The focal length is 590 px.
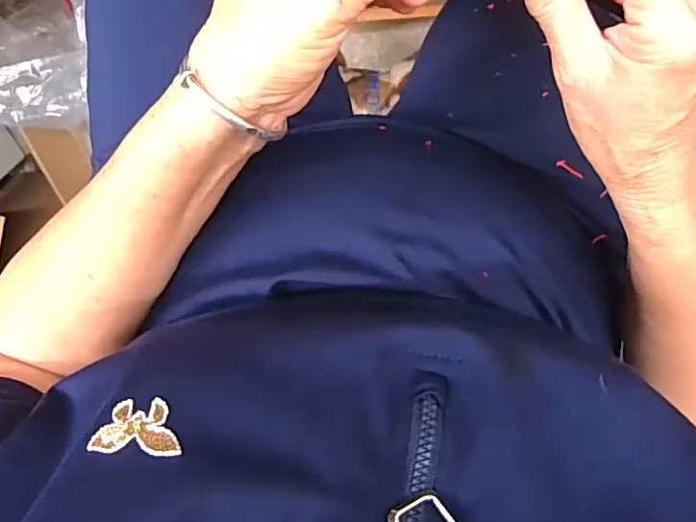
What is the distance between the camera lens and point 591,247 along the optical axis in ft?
1.086

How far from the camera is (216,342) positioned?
7.80 inches

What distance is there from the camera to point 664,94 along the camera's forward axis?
196mm

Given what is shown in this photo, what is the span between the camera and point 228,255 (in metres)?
0.290

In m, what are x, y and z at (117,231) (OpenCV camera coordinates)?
(-0.101, -0.012, 0.247)

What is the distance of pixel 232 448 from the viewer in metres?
0.171

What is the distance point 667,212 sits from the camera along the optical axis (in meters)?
0.236

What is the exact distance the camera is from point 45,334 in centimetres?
27.0

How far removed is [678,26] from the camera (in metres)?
0.176

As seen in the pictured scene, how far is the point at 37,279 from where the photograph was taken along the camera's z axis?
0.263m
